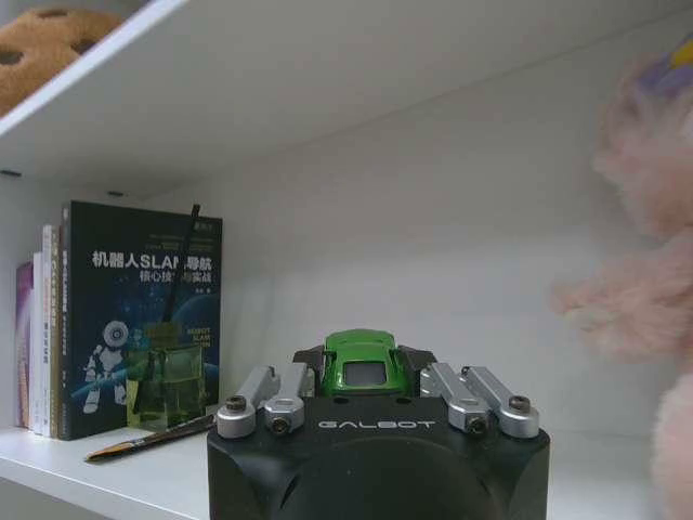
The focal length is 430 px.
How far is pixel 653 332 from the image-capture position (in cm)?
21.7

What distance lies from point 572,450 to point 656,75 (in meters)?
0.263

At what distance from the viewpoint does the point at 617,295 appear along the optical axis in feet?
0.735

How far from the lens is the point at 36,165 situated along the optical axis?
0.528 metres

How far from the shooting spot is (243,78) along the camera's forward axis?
1.217ft

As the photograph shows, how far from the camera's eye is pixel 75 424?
441 mm

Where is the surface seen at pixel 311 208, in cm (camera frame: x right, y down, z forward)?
(-3.6, -6.6, 50.8)

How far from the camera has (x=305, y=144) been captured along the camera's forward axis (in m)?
0.518

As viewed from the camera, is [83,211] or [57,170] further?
[57,170]

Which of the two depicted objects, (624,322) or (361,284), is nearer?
(624,322)

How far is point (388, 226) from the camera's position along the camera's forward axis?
0.450 metres

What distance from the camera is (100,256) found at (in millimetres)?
479

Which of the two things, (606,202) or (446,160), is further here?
(446,160)

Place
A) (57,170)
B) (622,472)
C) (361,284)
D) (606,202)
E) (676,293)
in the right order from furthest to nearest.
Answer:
(57,170) → (361,284) → (606,202) → (622,472) → (676,293)

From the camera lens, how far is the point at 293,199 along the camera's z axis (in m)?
0.525

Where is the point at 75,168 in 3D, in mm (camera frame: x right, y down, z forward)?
(-348, -124, 548)

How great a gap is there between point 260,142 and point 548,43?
31.5 centimetres

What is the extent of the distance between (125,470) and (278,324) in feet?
0.769

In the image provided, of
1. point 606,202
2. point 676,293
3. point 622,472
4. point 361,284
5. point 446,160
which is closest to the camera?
point 676,293

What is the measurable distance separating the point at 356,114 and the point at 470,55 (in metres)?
0.133

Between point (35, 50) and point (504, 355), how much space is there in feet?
2.037

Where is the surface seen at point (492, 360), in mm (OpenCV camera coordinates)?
(137, 88, 383)

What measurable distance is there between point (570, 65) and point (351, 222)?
0.251 metres
